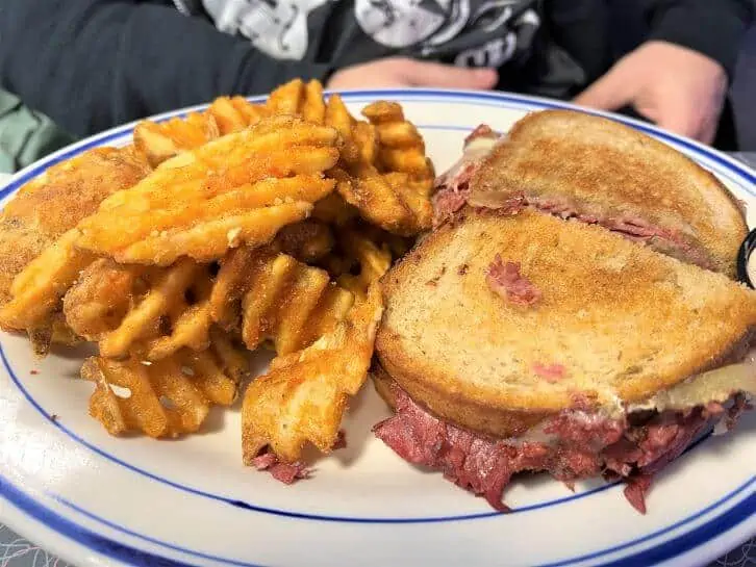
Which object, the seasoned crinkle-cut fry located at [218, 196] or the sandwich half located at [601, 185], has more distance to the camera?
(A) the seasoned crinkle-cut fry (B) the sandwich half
(B)
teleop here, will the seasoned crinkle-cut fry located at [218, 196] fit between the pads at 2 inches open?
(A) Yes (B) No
(A)
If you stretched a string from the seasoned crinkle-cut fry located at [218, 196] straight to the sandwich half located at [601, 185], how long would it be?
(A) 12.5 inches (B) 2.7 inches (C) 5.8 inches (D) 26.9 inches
(C)
